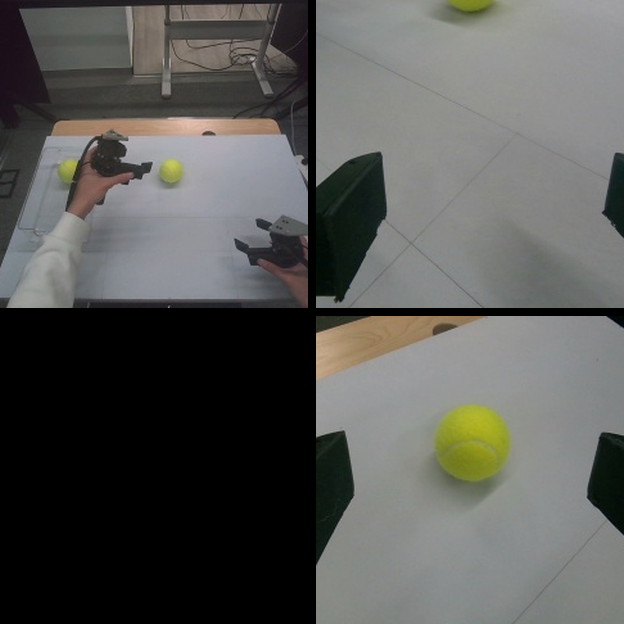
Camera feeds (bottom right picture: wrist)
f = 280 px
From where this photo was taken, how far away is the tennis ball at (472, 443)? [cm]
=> approx. 21.8 cm
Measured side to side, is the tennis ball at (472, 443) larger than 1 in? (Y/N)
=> Y
